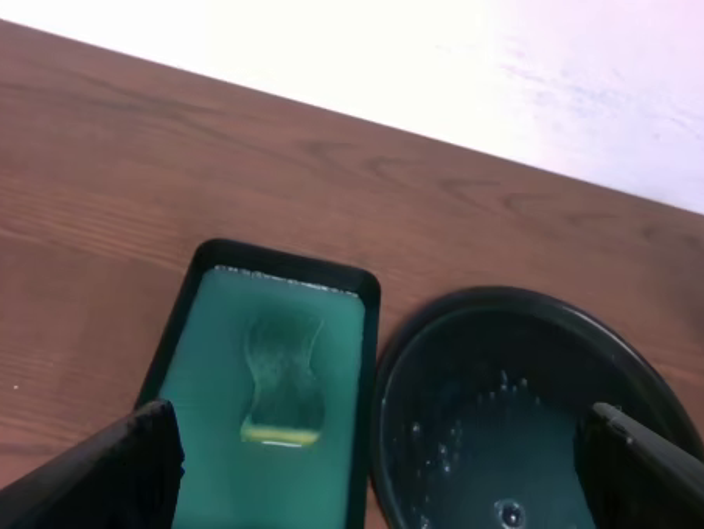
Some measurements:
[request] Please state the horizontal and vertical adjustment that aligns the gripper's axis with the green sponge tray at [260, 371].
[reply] 4.3 inches to the left / 9.1 inches down
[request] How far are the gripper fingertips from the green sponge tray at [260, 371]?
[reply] 15.3 inches
